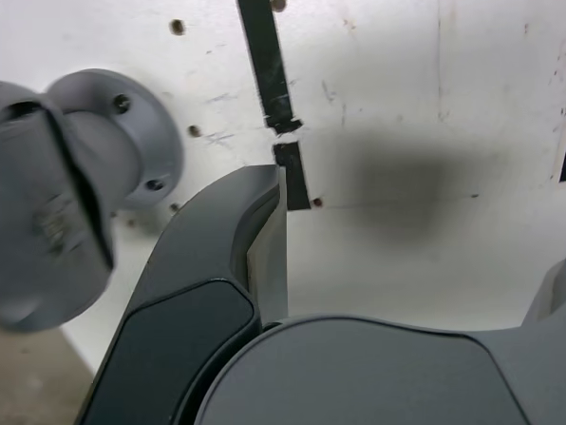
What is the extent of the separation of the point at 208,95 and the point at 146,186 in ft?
0.268

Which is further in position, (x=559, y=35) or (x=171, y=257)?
(x=559, y=35)

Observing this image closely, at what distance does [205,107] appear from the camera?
0.246 m

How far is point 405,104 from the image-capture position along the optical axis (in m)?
0.231

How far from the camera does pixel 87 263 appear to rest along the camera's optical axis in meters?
0.183

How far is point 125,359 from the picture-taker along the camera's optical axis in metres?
0.062

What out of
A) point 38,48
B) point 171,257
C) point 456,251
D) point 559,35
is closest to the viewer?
point 171,257

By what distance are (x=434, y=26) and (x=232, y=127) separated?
13.5cm

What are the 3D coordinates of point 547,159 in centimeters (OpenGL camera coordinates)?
(16.7, 3.4, -23.8)

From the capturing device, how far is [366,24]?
0.210m

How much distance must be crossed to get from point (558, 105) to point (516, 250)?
107 millimetres

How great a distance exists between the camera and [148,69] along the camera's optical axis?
237mm

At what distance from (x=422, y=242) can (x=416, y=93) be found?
0.371ft

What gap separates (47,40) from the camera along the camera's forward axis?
0.235 meters

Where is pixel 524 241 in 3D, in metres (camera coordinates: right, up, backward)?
(0.175, -0.021, -0.271)

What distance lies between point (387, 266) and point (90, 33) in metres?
0.267

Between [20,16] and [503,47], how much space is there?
291 millimetres

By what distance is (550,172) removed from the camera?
0.242m

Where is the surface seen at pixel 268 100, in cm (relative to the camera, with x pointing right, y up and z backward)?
(-1.0, 7.2, -23.9)

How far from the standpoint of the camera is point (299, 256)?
0.992ft

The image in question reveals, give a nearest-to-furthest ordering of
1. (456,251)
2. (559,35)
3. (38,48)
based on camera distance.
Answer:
(559,35) → (38,48) → (456,251)

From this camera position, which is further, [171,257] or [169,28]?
[169,28]
